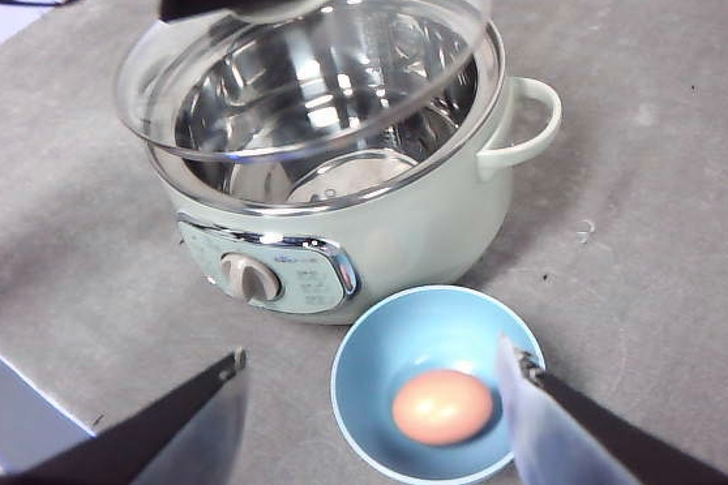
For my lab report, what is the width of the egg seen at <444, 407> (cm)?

5.9 cm

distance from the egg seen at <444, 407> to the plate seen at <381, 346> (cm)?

5.9 cm

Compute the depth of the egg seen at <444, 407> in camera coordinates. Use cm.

33.6 cm

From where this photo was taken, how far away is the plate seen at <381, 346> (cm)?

37.3 cm

